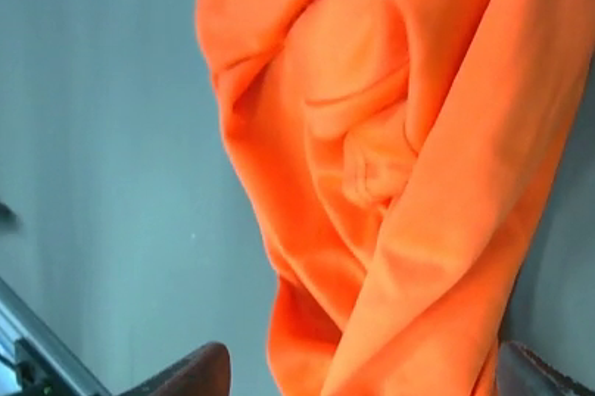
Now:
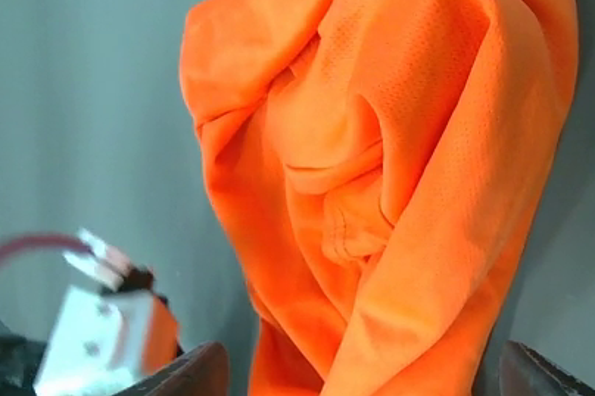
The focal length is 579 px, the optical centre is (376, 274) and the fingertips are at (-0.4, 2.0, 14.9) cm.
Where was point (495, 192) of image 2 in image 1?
[528, 102]
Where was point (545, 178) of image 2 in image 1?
[578, 99]
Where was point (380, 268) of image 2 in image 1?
[404, 199]
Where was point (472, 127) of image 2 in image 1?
[504, 28]
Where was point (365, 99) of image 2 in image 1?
[392, 0]
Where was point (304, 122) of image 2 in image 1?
[325, 47]
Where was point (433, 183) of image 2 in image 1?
[462, 96]
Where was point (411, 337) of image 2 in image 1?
[436, 271]
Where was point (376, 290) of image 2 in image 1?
[400, 224]
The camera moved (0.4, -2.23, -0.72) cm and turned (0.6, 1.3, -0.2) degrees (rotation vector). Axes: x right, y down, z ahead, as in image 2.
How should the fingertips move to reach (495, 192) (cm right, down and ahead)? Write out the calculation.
Same point in image 1: (528, 102)
Lens distortion: small
Corrected for the turn = (528, 102) rotated by (-0.6, -1.3, 0.2) degrees = (514, 110)
Disparity in y = 110 - 192 = -82 px
Pixels from centre = 110 - 274 = -164 px
Depth = (focal length * move down - pixels from centre * move ahead) / disparity = (579 * (-2.23) - (-164) * (-0.72)) / (-82) = (-1291.17 - 118.08) / (-82) = -1409.25 / (-82) = 17.2 cm
Right of the camera = (x - centre x) * depth / focal length = (495 - 376) * 17.2 / 579 = 3.5 cm
Down from the camera = (y - centre y) * depth / focal length = (192 - 274) * 17.2 / 579 = -2.4 cm
From the fingertips = (right, down, depth) - fingertips = (3.5, -2.4, 17.2) - (-0.4, 2.0, 14.9) = (3.9, -4.4, 2.3) cm
Would closing now pinch that exact spot? no
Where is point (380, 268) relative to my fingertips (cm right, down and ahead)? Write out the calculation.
Same point in image 1: (404, 199)
Lens distortion: small
Corrected for the turn = (404, 199) rotated by (-0.6, -1.3, 0.2) degrees = (391, 205)
Disparity in y = 205 - 268 = -63 px
Pixels from centre = 205 - 274 = -69 px
Depth = (focal length * move down - pixels from centre * move ahead) / disparity = (579 * (-2.23) - (-69) * (-0.72)) / (-63) = (-1291.17 - 49.68) / (-63) = -1340.85 / (-63) = 21.3 cm
Right of the camera = (x - centre x) * depth / focal length = (380 - 376) * 21.3 / 579 = 0.1 cm
Down from the camera = (y - centre y) * depth / focal length = (268 - 274) * 21.3 / 579 = -0.2 cm
From the fingertips = (right, down, depth) - fingertips = (0.1, -0.2, 21.3) - (-0.4, 2.0, 14.9) = (0.5, -2.2, 6.4) cm
Would closing now pinch that exact spot? no
